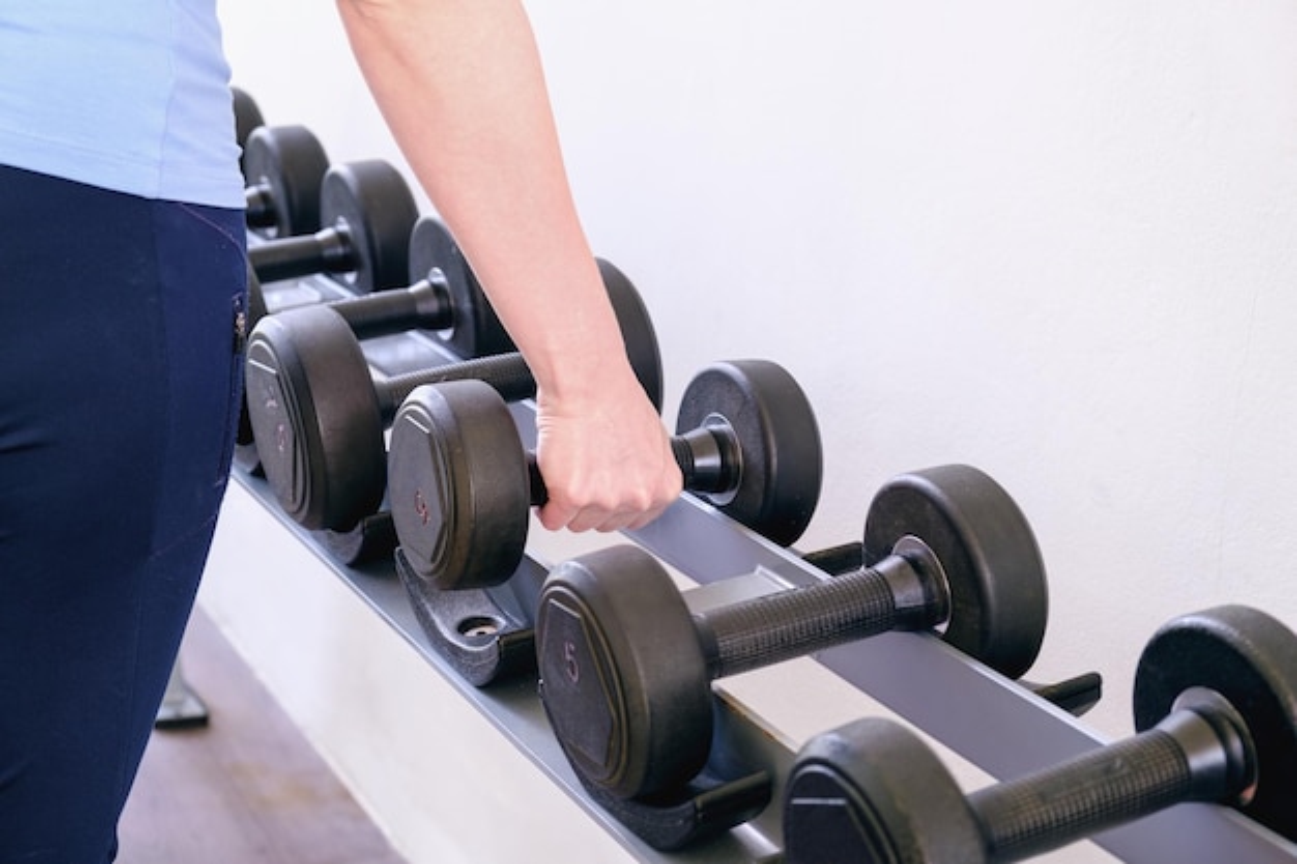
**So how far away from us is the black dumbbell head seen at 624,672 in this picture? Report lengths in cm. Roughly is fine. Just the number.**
112

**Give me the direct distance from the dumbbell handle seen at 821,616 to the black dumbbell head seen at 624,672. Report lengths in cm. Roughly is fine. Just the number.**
12

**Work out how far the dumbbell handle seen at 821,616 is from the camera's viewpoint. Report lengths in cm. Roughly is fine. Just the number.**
120

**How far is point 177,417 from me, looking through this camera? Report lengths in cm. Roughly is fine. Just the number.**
104

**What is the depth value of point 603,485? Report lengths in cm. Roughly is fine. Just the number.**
116

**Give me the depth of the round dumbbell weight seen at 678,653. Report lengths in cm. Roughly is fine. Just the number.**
113

